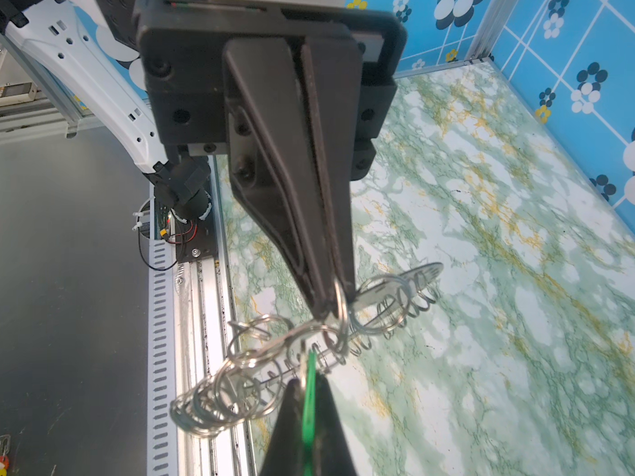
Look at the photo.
Tell me which of point (432, 305) and the green key tag @ (310, 396) is more distant from the lens.
Answer:
point (432, 305)
Tell me which of point (339, 281) and point (513, 401) is more distant from the lens.
Answer:
point (513, 401)
Tell me which of point (183, 0) and point (149, 392) is more distant from the lens.
Answer:
point (149, 392)
Tell me which of point (375, 439) and point (134, 132) is more distant from the lens.
Answer:
point (375, 439)
For the log: distance between point (183, 0) and the green key tag @ (310, 396) in m? Digits only.
Answer:
0.126
How long would a straight line from point (339, 281) to point (432, 305) be in m? Digits only.
Answer:
0.466
